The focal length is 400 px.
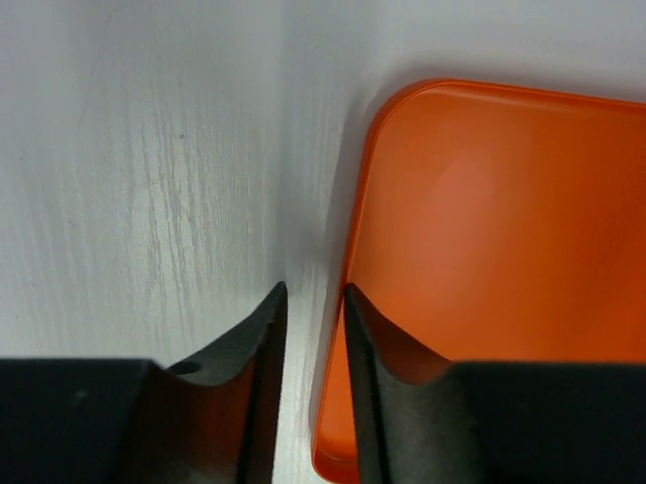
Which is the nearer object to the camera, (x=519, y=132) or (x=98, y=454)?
(x=98, y=454)

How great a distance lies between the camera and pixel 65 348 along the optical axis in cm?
15.8

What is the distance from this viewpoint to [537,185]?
142mm

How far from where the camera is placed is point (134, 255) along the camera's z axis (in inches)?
5.58

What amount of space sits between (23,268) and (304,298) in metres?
0.102

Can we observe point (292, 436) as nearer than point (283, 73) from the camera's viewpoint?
No

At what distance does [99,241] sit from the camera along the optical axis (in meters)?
0.138

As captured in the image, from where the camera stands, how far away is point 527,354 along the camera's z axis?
179 millimetres

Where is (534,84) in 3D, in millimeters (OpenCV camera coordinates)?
(68, -52, 126)

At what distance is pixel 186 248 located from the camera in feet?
0.466

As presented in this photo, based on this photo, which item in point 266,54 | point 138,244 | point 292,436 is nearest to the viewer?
point 266,54

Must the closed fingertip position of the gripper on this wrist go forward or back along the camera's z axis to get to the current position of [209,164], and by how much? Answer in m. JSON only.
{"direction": "back", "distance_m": 0.020}

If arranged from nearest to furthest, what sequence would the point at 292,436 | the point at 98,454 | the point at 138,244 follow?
1. the point at 98,454
2. the point at 138,244
3. the point at 292,436

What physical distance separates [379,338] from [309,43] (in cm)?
8.6

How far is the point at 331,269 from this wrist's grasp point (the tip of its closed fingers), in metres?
0.011

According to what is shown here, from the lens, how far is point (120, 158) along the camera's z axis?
4.95 inches

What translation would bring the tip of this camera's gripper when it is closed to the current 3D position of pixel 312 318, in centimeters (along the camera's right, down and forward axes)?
(-0.1, 1.2, 1.1)

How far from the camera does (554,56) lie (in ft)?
0.404

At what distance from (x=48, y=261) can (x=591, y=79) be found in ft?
0.639

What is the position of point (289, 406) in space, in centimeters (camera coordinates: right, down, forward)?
(-1.6, 7.5, 18.1)

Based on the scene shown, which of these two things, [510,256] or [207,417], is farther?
[510,256]

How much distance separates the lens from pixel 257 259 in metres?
0.146

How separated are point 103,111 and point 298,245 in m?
0.075

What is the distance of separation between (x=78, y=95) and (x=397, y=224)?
0.360 feet

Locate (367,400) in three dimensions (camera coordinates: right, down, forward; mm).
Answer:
(9, 31, 78)

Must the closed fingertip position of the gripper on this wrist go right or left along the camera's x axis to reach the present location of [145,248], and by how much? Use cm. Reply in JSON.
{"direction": "left", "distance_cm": 6.0}

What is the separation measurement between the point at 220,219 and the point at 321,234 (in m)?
0.036
